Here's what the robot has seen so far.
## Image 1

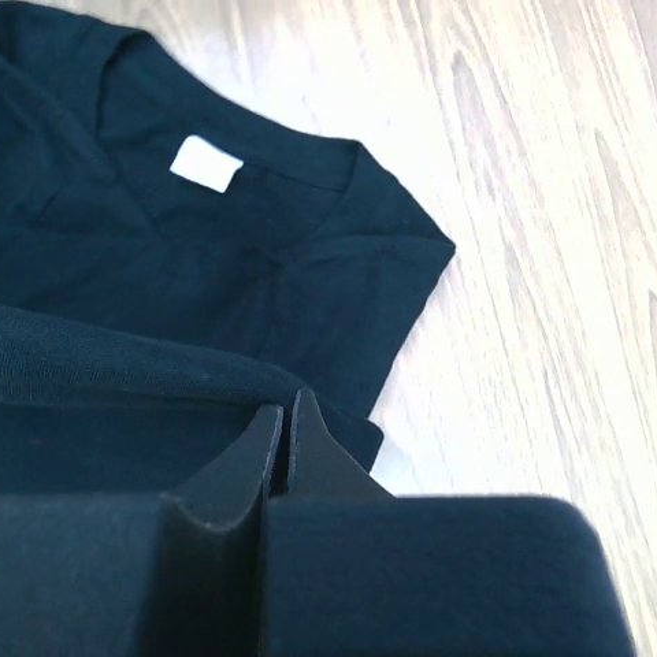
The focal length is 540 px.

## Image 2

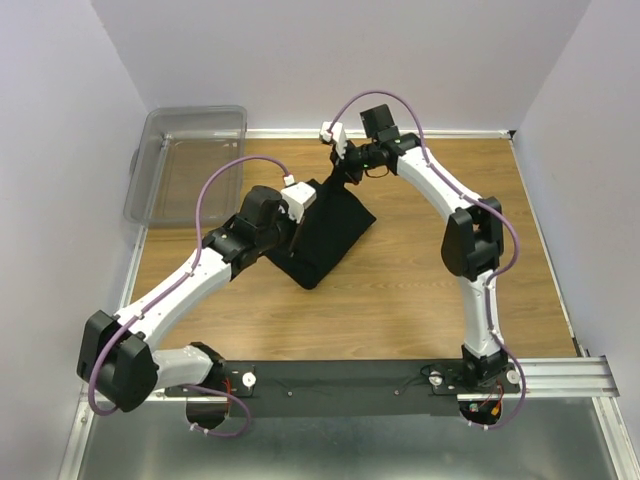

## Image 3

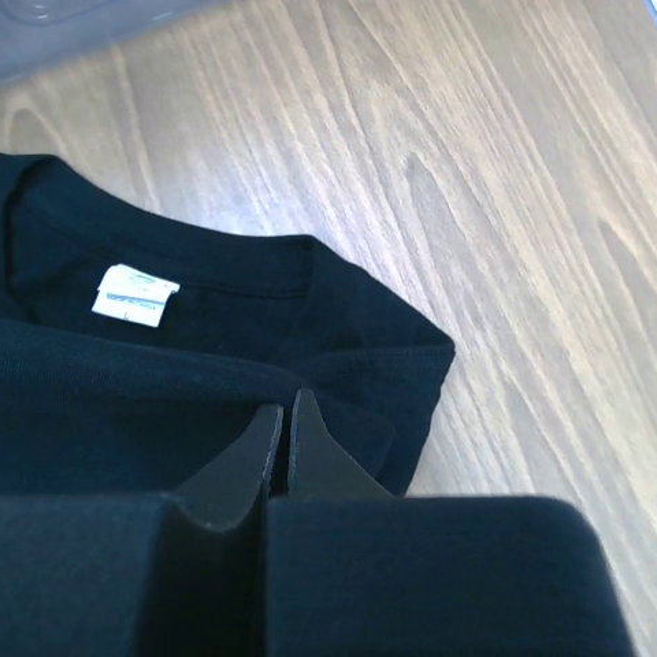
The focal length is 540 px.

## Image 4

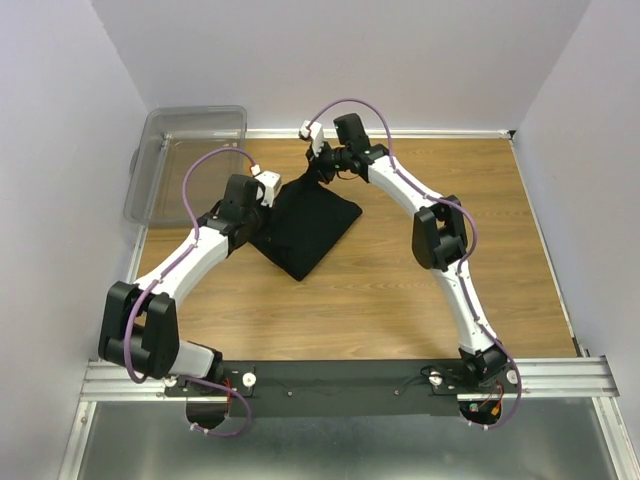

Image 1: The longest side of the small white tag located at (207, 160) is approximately three centimetres.
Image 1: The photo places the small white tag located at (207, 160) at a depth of thirty centimetres.
